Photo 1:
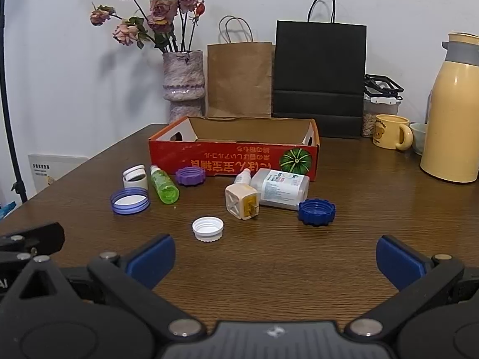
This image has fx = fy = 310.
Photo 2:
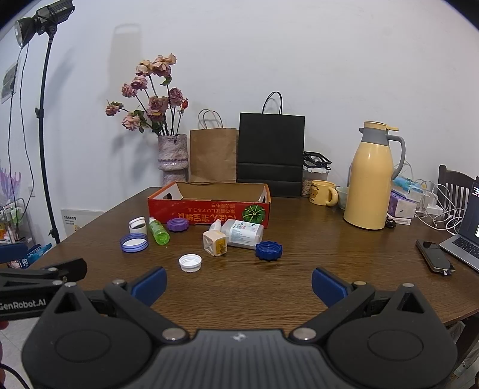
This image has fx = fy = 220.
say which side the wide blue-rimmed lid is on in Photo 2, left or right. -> left
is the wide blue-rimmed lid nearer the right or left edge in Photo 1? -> left
